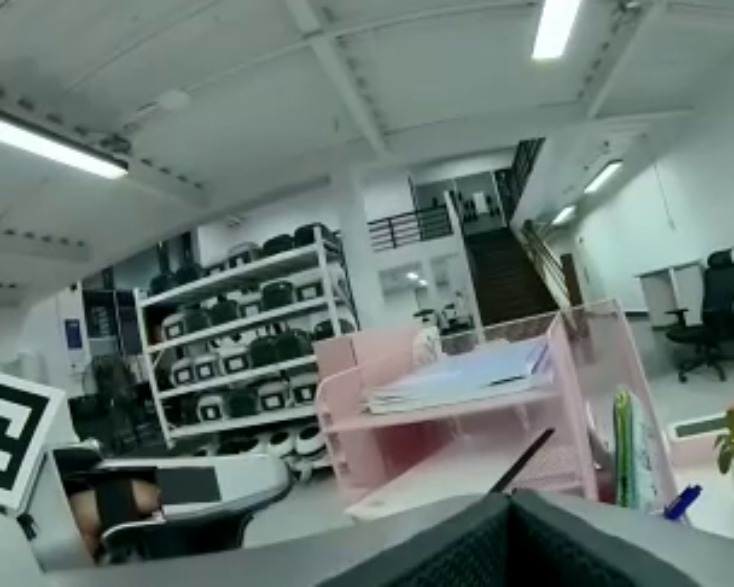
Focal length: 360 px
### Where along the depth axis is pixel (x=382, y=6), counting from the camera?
1.94 m

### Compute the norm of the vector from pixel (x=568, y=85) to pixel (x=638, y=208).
2.14 m

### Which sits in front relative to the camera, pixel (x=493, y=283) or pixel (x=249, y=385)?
pixel (x=249, y=385)

